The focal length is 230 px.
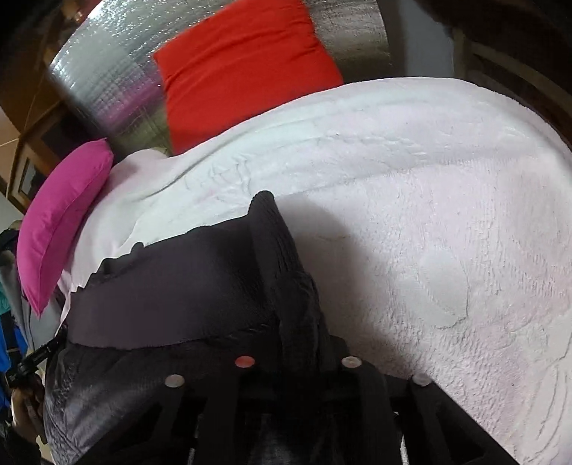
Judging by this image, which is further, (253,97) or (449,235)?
(253,97)

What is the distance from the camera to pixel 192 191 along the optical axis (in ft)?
0.92

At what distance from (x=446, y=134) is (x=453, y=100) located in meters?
0.10

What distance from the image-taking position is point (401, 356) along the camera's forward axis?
0.316 feet

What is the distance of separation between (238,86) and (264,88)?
5.5 cm

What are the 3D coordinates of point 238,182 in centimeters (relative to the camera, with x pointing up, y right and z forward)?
(5.4, -5.1, 24.0)

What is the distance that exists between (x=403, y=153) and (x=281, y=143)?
0.448ft

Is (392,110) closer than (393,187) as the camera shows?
No

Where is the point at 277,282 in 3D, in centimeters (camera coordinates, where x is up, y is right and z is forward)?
(-2.6, -0.5, 12.2)

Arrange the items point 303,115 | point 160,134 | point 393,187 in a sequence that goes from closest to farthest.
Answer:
point 393,187, point 303,115, point 160,134

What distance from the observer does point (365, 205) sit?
6.24 inches

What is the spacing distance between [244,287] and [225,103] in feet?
1.27

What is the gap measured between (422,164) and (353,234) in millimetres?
90

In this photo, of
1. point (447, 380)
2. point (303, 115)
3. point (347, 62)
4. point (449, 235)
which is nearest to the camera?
point (447, 380)

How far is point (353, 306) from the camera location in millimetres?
123

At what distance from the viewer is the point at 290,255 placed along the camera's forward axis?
0.424ft

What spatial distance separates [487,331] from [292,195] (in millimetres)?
172

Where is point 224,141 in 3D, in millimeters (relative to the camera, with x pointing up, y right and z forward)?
(141, -95, 329)

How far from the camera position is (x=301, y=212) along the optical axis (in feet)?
0.58

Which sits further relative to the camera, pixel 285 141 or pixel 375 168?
pixel 285 141

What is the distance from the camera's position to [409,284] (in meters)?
0.12

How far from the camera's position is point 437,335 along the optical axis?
0.310 feet

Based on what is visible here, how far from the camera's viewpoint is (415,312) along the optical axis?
10.6cm
